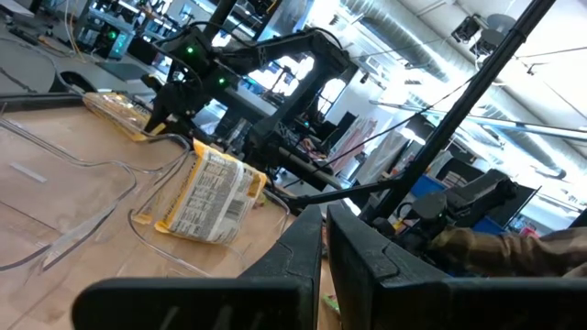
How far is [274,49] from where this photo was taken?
620mm

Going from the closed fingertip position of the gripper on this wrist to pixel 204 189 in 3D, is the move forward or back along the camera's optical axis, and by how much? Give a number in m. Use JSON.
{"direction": "forward", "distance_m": 0.257}

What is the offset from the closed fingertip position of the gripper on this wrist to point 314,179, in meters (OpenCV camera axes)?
(0.062, 0.027, 1.085)

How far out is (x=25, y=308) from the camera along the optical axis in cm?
21.9

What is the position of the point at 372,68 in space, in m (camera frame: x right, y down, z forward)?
(1.286, -1.669, 4.960)

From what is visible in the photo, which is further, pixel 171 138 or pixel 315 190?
pixel 315 190

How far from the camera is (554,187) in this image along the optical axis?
4.585m

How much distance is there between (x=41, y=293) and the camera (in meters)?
0.234

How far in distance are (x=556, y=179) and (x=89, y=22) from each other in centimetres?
695.9

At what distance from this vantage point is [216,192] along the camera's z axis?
372 mm

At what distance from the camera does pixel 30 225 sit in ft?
0.918

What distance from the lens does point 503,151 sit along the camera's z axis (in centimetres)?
487.1

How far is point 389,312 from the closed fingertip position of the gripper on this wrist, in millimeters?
60

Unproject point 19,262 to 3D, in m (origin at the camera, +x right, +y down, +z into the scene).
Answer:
(-0.230, 0.079, 0.244)

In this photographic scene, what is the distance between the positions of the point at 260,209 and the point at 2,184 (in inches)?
17.15

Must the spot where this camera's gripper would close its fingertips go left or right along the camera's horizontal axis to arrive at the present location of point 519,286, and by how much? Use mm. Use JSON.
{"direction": "right", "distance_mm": 16}

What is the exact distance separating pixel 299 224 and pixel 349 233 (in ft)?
0.047

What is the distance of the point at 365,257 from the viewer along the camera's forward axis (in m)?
0.065

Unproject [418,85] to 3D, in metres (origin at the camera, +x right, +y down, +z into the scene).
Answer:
(2.045, -1.371, 4.928)

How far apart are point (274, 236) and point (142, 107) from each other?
1.422 feet

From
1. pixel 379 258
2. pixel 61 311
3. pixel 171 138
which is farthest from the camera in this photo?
pixel 171 138

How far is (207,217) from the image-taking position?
1.203 feet

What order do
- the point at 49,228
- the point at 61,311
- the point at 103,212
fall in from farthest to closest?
the point at 103,212
the point at 49,228
the point at 61,311

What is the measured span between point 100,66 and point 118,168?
12.948 ft

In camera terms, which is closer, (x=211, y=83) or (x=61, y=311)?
(x=61, y=311)

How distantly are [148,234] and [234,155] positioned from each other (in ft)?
1.508
